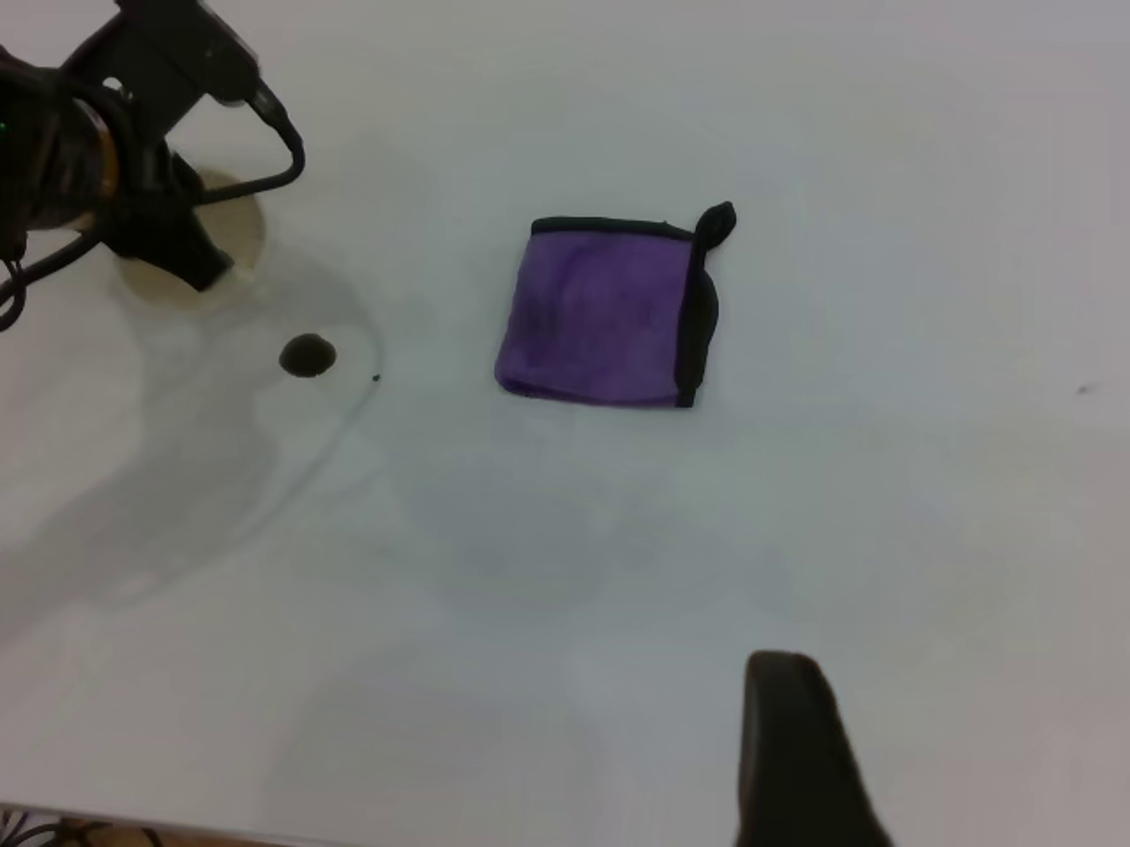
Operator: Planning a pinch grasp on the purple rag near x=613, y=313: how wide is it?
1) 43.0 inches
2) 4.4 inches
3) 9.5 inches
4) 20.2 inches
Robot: 2) 4.4 inches
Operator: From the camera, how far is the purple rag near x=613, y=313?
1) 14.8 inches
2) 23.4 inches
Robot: 2) 23.4 inches
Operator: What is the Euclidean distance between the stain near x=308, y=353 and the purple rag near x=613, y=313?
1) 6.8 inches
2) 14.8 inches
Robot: 1) 6.8 inches
